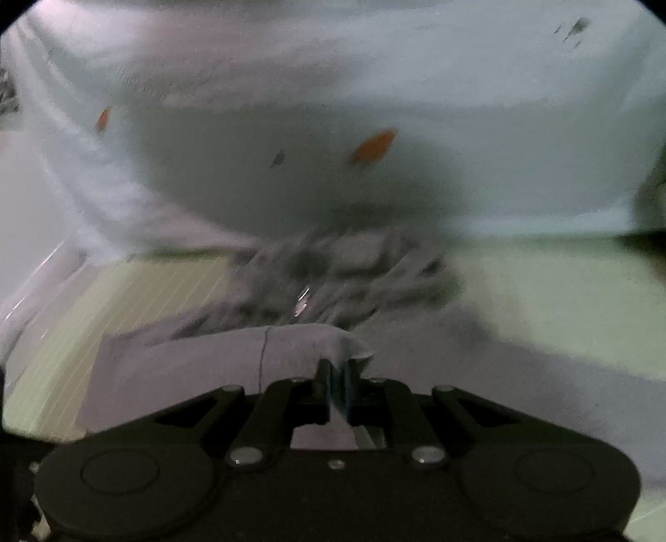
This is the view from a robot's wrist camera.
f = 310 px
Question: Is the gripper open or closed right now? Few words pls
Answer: closed or nearly closed

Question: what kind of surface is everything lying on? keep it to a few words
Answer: a flat, pale greenish-yellow surface

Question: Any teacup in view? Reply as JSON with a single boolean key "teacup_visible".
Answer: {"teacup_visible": false}

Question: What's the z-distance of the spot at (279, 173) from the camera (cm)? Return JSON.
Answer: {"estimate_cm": 36.1}

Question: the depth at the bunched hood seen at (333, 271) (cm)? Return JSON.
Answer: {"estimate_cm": 33.3}

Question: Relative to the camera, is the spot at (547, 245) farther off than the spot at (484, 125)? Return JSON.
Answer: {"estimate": true}

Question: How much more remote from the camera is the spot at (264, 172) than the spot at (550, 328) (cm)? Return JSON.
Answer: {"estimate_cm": 10.7}

